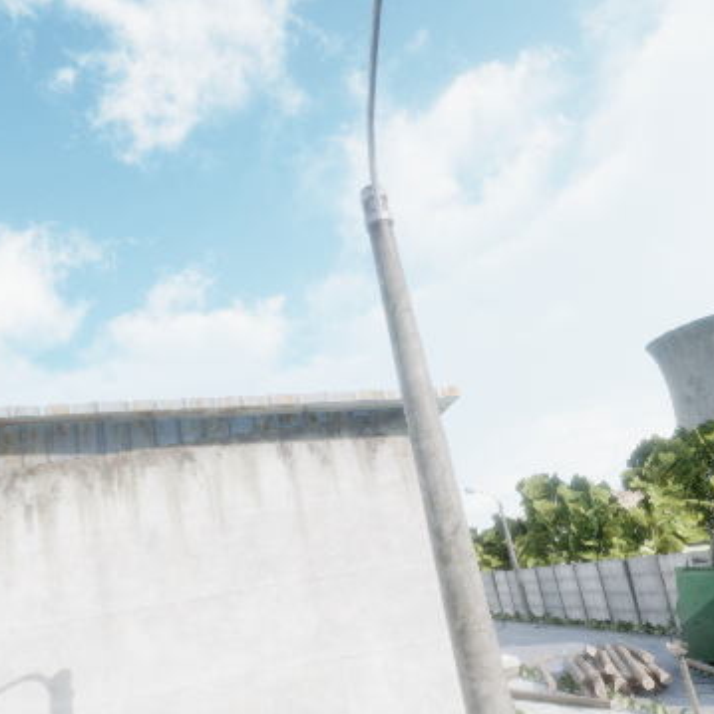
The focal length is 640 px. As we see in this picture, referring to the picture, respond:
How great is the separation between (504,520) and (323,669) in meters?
40.4

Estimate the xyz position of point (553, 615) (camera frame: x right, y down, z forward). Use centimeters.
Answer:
(1372, 1854, 4466)

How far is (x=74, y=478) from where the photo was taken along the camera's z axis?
10448 millimetres

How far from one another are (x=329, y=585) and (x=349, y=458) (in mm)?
2253

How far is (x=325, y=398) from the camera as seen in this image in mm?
11043

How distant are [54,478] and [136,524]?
165 centimetres

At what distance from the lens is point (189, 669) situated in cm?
963

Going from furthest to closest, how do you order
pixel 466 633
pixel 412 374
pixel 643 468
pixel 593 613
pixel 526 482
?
pixel 526 482
pixel 593 613
pixel 643 468
pixel 412 374
pixel 466 633

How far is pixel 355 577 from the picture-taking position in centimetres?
1058

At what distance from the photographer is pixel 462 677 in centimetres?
522

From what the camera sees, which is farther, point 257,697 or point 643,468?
point 643,468

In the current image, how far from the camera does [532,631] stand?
40.8m

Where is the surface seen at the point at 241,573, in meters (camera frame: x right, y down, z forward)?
(-1.97, 3.73, 10.30)

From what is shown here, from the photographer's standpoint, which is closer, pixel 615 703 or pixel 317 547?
pixel 317 547

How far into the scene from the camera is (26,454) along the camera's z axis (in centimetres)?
1047

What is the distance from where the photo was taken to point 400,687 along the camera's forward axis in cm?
1005

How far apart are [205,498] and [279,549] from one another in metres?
1.56

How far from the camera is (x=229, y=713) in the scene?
948cm

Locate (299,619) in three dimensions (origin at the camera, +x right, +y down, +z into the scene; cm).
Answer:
(-98, 445, 1018)

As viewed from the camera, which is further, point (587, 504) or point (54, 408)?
point (587, 504)

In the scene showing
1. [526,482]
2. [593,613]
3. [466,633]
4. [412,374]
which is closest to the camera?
[466,633]

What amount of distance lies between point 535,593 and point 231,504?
139 feet

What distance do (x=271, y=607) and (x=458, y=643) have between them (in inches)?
225
